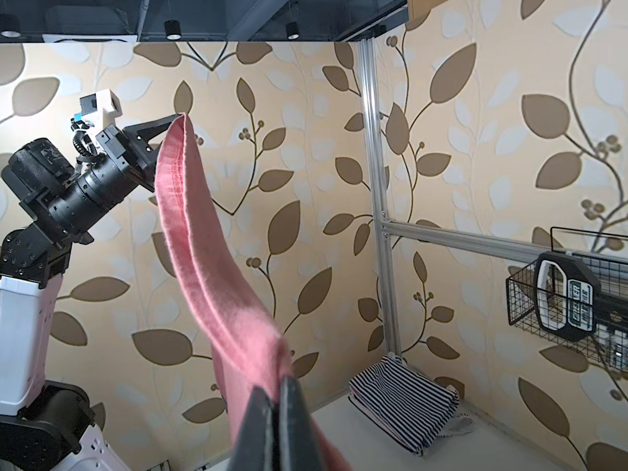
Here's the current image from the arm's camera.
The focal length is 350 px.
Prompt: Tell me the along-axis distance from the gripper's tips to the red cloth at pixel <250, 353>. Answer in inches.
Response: The forward distance from the fingertips along the approach axis to the red cloth at pixel <250, 353> is 0.3 inches.

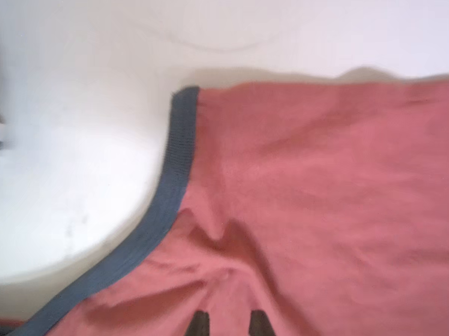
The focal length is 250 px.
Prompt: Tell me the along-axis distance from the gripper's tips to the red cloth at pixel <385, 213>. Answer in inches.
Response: The forward distance from the fingertips along the approach axis to the red cloth at pixel <385, 213> is 2.7 inches.

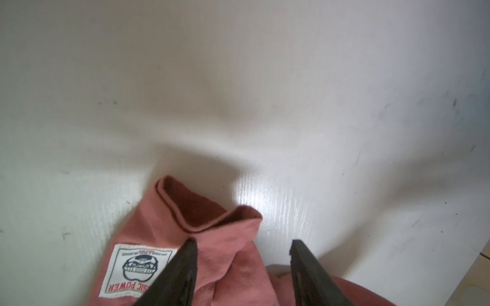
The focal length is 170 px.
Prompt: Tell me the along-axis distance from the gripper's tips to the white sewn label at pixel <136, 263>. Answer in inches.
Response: The forward distance from the fingertips along the approach axis to the white sewn label at pixel <136, 263> is 0.6 inches.

